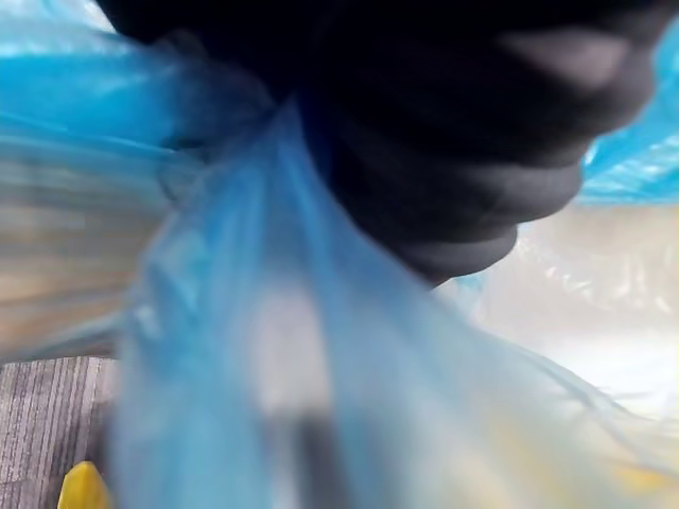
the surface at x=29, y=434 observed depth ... 433 millimeters.
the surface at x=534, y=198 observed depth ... 67 millimeters.
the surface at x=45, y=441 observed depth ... 443 millimeters.
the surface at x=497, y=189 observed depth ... 63 millimeters.
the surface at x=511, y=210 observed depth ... 68 millimeters.
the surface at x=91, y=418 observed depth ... 483 millimeters.
